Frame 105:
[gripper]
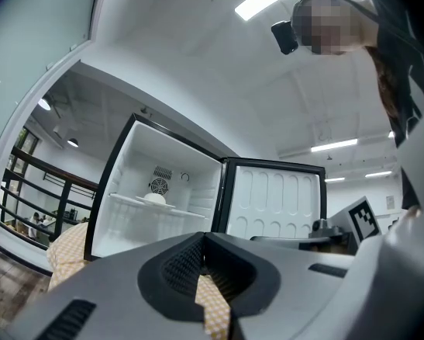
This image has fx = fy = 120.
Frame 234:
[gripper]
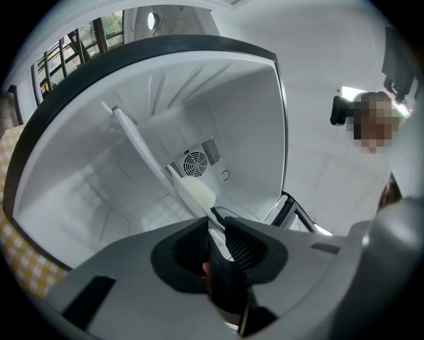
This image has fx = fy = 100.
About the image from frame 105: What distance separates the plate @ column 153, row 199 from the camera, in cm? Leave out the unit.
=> 36.3
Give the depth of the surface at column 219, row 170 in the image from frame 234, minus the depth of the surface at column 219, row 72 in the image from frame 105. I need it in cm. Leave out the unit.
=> -148.8
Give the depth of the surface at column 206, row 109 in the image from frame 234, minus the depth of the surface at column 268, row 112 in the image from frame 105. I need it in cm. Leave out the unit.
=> -224.2
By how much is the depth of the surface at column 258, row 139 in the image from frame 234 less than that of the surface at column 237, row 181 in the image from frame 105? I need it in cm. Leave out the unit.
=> 20.5
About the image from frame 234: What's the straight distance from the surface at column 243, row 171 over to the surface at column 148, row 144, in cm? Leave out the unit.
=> 31.9
